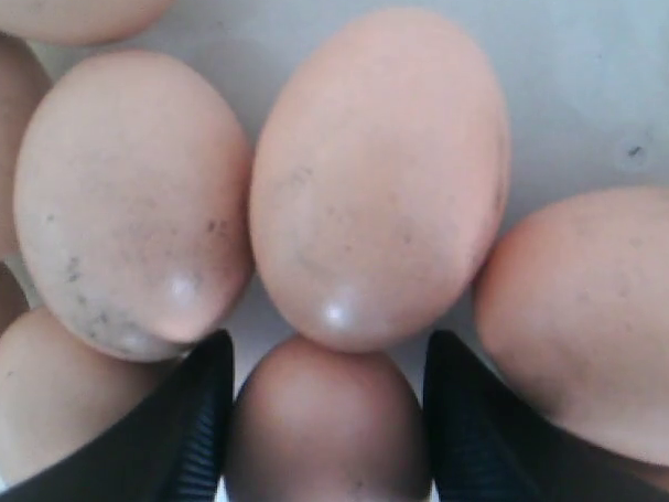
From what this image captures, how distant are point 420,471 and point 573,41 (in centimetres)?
8.3

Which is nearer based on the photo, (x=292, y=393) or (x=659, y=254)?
(x=659, y=254)

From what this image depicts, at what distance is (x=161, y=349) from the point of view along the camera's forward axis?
95 millimetres

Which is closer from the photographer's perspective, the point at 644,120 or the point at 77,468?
the point at 77,468

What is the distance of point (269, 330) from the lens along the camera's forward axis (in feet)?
0.444

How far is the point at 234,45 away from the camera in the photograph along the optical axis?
115 mm

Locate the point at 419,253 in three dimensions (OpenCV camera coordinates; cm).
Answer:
(1.2, 0.0, 7.7)

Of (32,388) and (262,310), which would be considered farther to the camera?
(262,310)

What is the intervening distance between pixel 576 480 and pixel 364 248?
1.53 inches

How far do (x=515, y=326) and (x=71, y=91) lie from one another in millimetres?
78

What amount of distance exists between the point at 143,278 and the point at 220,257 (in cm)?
1.2

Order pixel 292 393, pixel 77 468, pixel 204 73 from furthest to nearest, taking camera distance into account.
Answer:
pixel 204 73, pixel 292 393, pixel 77 468

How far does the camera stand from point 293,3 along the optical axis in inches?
4.29

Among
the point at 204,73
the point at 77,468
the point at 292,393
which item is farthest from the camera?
the point at 204,73

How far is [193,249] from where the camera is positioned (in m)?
0.088

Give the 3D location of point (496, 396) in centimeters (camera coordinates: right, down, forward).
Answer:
(2.6, 2.4, 9.0)

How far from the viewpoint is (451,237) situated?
0.078 m

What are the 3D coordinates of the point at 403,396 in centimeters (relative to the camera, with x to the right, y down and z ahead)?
(1.3, 2.7, 10.2)

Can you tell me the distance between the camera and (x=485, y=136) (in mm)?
80

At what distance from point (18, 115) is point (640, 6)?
114 mm

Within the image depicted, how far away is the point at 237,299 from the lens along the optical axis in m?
0.100

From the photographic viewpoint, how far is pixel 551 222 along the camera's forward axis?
0.082 metres

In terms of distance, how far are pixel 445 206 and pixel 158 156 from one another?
4.5cm
